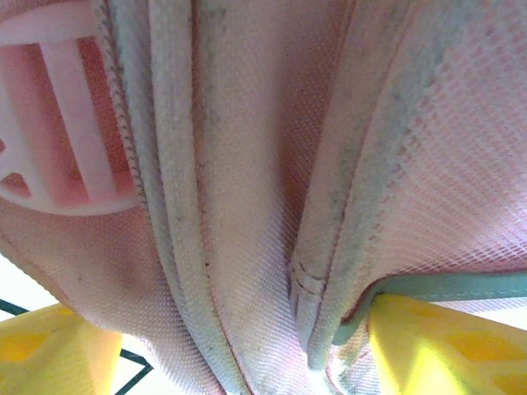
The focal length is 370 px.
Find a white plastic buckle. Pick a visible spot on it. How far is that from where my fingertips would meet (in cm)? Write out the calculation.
Where the fingertips would meet: at (243, 308), depth ~ 9.4 cm
White plastic buckle: at (37, 118), depth ~ 6.5 cm
Forward = object depth - fingertip depth = 6.5 - 9.4 = -2.9 cm
Right of the fingertips ~ -3.8 cm
Down from the fingertips ~ -4.4 cm
Total distance = sqrt(forward**2 + right**2 + down**2) = sqrt((-2.9)**2 + (-3.8)**2 + (-4.4)**2) = 6.5 cm
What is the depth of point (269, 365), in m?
0.096
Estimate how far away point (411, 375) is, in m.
0.072
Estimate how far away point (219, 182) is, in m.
0.069
